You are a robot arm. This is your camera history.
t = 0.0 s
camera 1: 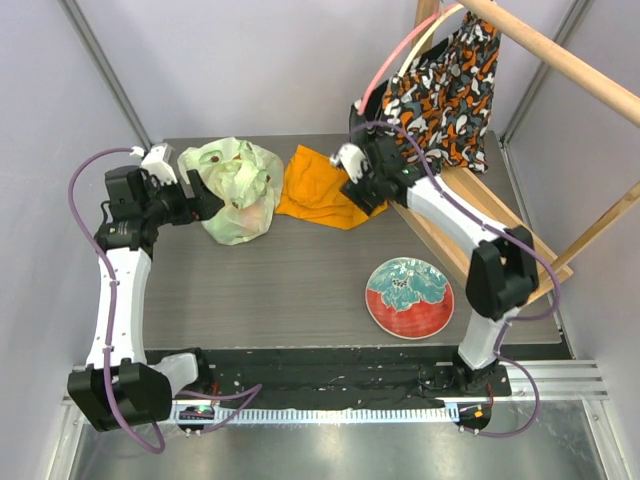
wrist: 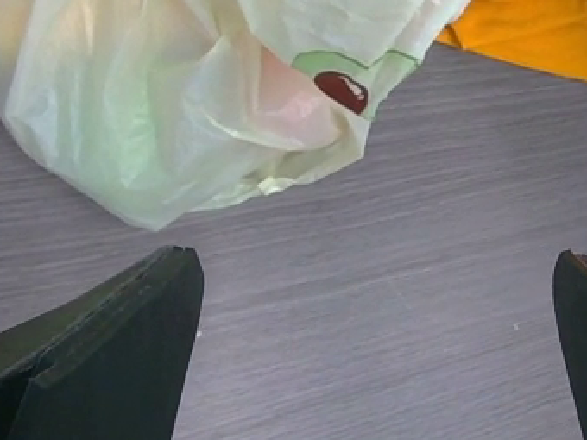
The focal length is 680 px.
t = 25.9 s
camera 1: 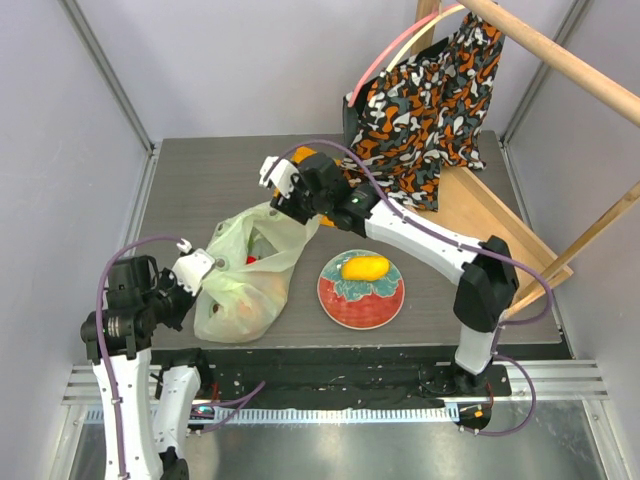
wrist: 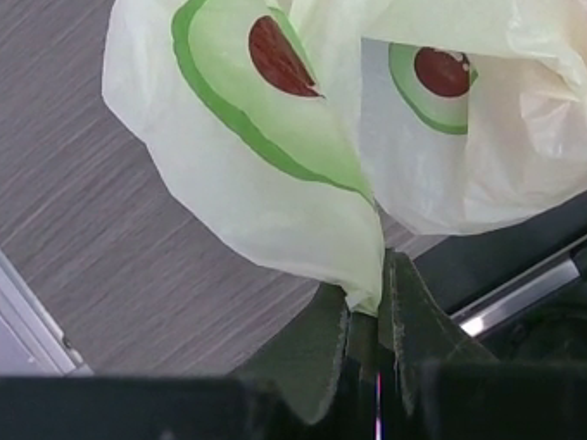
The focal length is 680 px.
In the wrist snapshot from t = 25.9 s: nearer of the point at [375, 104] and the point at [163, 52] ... the point at [163, 52]
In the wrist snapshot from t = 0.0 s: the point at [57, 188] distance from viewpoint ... 37.0 centimeters
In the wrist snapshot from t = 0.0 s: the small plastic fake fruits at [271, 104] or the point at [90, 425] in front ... the point at [90, 425]
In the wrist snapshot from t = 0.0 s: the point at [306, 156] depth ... 35.3 centimeters
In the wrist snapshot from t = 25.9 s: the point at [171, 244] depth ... 37.9 centimeters
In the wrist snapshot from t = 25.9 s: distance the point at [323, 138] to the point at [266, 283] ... 23.8 centimeters
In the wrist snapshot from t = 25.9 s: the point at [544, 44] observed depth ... 17.9 centimeters
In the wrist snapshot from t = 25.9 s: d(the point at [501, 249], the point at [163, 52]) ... 24.0 centimeters
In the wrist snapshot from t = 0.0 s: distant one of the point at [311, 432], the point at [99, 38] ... the point at [311, 432]
